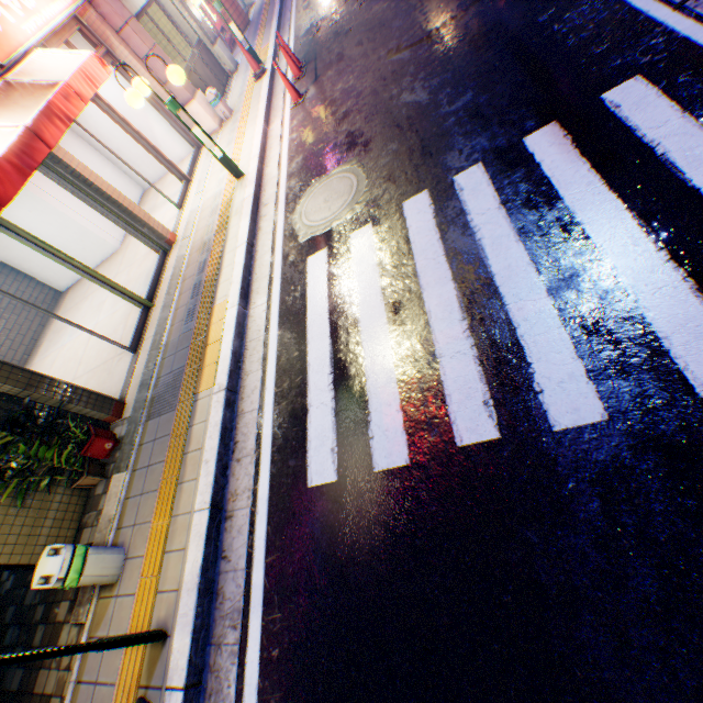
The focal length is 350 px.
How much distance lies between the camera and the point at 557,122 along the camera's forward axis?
147 inches

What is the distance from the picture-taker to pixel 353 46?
7875 millimetres

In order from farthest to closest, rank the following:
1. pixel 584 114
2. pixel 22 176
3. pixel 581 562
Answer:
1. pixel 22 176
2. pixel 584 114
3. pixel 581 562

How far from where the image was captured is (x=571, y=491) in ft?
7.50

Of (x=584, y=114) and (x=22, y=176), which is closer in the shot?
(x=584, y=114)

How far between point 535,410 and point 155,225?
769 centimetres

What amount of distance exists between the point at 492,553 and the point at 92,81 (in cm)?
836

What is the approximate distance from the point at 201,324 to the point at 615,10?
6.54 m

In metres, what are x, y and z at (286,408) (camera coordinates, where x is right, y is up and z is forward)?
(-0.74, -0.64, 3.99)

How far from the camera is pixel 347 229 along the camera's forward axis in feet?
16.1

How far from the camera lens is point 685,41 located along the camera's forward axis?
11.0ft

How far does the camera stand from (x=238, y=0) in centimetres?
1592

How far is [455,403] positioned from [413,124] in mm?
4388

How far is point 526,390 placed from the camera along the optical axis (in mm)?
2709

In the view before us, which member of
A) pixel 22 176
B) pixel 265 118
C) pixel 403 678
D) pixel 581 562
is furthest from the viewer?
pixel 265 118

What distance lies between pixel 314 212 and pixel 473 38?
11.6 feet

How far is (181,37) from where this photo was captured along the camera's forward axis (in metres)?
11.1

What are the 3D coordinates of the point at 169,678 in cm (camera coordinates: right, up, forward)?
(-155, -278, 299)

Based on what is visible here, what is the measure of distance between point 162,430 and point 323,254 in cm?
325

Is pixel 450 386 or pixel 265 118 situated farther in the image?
pixel 265 118

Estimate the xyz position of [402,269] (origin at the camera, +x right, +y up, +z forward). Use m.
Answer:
(0.58, 0.93, 3.98)

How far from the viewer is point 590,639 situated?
1953 millimetres

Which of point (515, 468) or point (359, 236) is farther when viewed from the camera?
point (359, 236)
